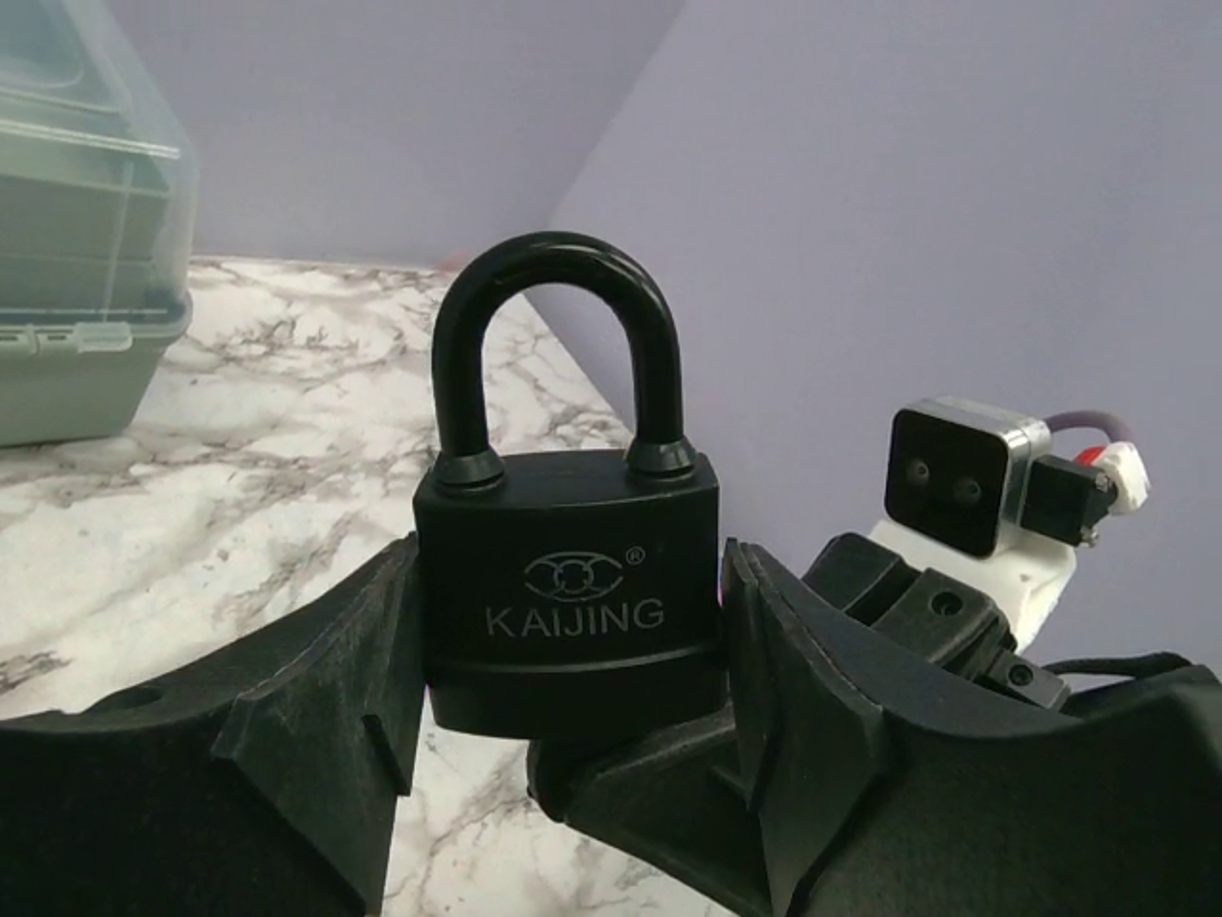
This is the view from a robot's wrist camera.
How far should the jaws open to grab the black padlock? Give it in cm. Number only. 5.2
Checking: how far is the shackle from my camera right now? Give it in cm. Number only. 11.4
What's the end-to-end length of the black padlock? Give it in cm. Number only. 8.4
